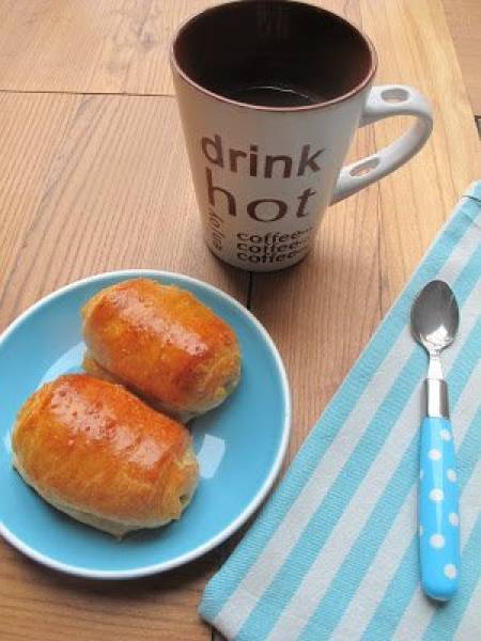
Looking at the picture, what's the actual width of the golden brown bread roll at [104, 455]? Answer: approx. 2.3 inches
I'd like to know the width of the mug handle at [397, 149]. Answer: approx. 1.3 inches
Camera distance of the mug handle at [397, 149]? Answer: approx. 20.1 inches
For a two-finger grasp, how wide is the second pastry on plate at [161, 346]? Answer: approx. 2.1 inches
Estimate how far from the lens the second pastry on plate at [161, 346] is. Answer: approx. 17.9 inches
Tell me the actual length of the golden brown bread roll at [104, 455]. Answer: approx. 3.3 inches
